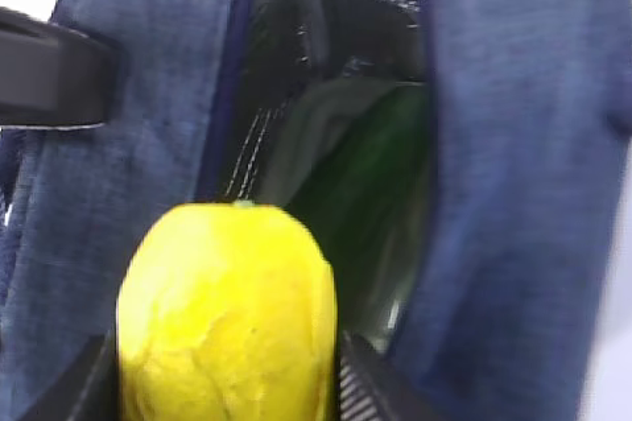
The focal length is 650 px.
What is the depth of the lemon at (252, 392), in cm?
10.5
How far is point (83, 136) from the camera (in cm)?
18.1
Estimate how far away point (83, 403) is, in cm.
9.1
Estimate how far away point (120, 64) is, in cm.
17.7
